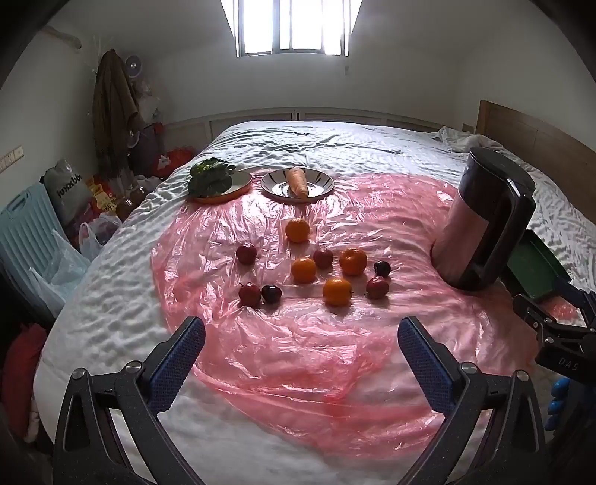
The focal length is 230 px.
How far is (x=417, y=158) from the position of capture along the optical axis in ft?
2.758

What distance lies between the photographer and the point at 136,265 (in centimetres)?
35.2

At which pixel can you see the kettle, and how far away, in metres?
[480, 224], 0.272 metres

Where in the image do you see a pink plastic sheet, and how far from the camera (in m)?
(298,373), 0.219 m

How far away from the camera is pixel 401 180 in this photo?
0.624 metres

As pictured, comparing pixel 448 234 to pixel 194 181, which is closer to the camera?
pixel 448 234

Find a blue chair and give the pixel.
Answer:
(25, 231)

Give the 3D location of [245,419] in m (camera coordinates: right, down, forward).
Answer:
(-0.054, 0.168, 0.179)

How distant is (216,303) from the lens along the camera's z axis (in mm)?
302

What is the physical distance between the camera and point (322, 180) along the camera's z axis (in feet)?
2.082

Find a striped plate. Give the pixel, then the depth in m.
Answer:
(319, 180), 0.640 m

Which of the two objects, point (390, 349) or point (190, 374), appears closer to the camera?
point (190, 374)

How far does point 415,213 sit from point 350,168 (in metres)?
0.291

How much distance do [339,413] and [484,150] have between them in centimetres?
43.4

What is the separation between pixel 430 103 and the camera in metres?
1.593

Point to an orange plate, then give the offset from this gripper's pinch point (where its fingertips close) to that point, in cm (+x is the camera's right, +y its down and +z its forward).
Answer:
[237, 187], offset (-15.9, -20.2, 43.4)

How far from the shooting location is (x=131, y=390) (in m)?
0.050

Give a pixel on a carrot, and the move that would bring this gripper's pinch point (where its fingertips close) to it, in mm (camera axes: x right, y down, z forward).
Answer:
(298, 181), offset (0, -201, 399)

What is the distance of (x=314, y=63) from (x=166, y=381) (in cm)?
217.7

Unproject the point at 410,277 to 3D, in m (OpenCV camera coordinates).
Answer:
(0.183, 0.042, 0.345)

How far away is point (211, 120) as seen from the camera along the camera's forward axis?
69.30 inches

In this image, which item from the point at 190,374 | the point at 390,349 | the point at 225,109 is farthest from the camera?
the point at 225,109
